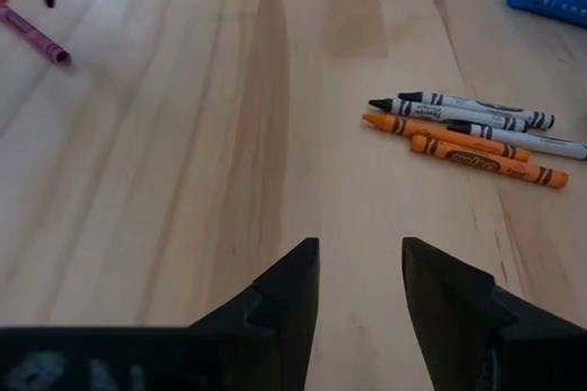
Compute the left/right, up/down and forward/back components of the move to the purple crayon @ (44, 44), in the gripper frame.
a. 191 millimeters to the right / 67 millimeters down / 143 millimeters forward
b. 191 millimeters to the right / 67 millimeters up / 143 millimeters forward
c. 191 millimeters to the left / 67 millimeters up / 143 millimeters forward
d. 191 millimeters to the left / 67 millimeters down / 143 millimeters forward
c
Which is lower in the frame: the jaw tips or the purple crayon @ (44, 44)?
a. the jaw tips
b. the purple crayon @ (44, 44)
a
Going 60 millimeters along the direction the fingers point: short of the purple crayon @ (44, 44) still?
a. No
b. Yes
b
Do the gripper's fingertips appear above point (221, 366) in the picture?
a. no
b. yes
b
